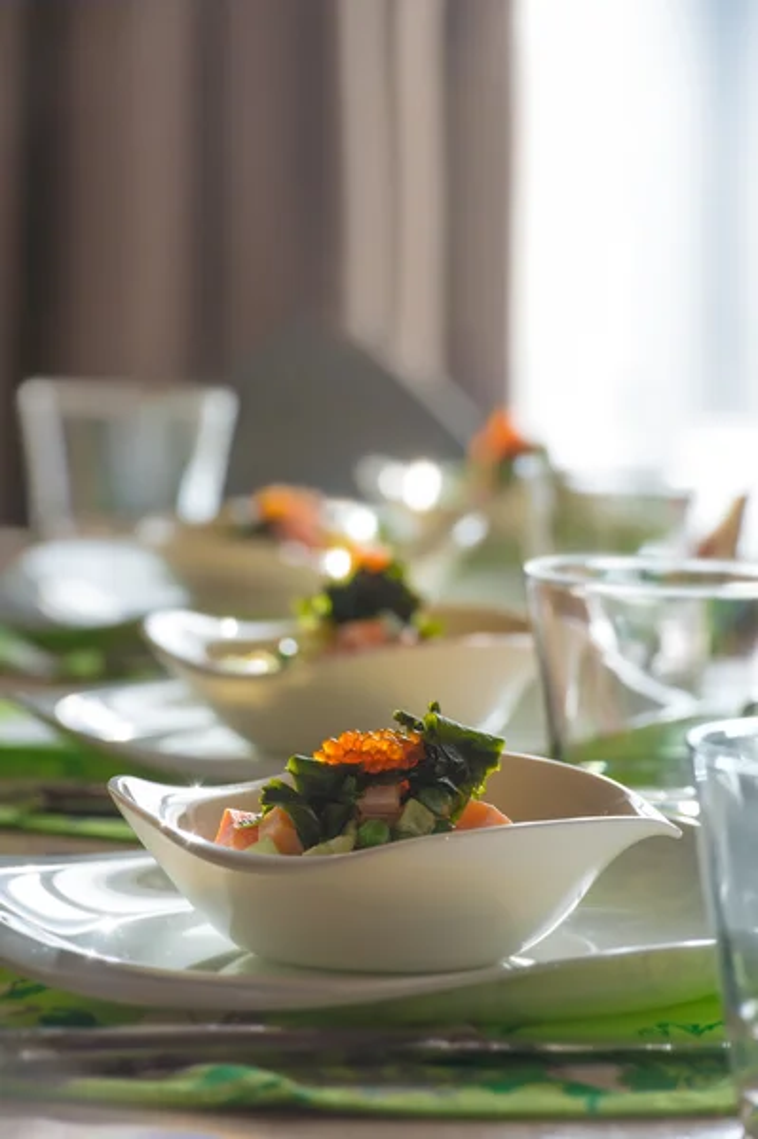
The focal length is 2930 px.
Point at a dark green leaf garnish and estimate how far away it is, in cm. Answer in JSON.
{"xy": [363, 598], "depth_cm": 128.9}
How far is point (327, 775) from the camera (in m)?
0.92
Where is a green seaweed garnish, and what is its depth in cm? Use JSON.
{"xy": [420, 783], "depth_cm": 91.5}
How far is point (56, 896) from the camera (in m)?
0.94
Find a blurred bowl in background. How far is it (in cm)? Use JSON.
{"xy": [339, 678], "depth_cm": 120.8}
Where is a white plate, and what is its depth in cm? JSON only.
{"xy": [189, 729], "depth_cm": 126.9}
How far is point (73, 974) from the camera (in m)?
0.87
